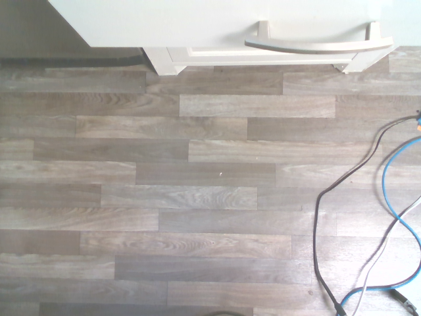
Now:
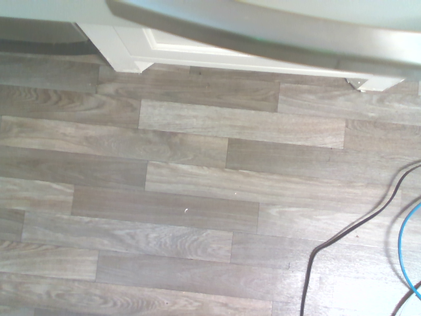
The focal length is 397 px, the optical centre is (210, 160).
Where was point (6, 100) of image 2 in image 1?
[79, 103]
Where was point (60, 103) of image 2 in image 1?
[119, 102]
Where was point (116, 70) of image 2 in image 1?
[159, 74]
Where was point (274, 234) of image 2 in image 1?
[288, 186]
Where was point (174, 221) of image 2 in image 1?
[212, 183]
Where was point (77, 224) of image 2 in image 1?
[141, 191]
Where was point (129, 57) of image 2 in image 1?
[171, 63]
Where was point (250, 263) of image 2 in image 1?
[272, 208]
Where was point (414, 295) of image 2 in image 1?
[398, 221]
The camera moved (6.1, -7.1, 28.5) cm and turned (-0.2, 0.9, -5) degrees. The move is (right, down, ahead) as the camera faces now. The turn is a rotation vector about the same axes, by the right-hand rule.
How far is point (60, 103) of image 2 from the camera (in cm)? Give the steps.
Same point in image 1: (119, 102)
Lens distortion: small
Corrected for the turn = (119, 102) rotated by (0.2, -0.9, 5) degrees = (118, 92)
Shift in x = 118 - 60 = 58 px
Pixels from centre = 118 - 210 = -92 px
Depth = (focal length · move right - pixels from centre · move ahead) / shift = (397 · 6.1 - (-92) · 28.5) / 58 = (2421.7 - (-2622)) / 58 = 5043.7 / 58 = 87.0 cm
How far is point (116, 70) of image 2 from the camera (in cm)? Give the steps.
Same point in image 1: (159, 74)
Lens distortion: small
Corrected for the turn = (159, 74) rotated by (0.2, -0.9, 5) degrees = (160, 68)
Shift in x = 160 - 116 = 44 px
Pixels from centre = 160 - 210 = -50 px
Depth = (focal length · move right - pixels from centre · move ahead) / shift = (397 · 6.1 - (-50) · 28.5) / 44 = (2421.7 - (-1425)) / 44 = 3846.7 / 44 = 87.4 cm
